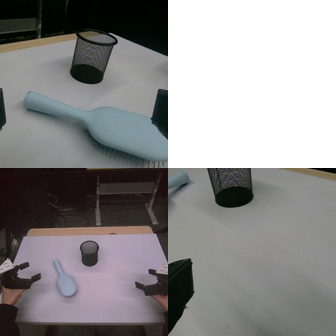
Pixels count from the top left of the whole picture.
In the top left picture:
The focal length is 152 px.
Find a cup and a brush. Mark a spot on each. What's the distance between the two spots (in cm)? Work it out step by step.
Cup: at (93, 55), depth ≈ 30.7 cm
Brush: at (112, 129), depth ≈ 20.0 cm
Gap in the image plane ≈ 11.8 cm
Depth gap = 30.7 - 20.0 = 10.7 cm
Total distance = sqrt(gap in the image plane^2 + depth gap^2) = sqrt(11.8^2 + 10.7^2) = 15.9 cm
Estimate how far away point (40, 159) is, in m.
0.193
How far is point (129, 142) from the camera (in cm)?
18.9
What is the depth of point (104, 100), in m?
0.308
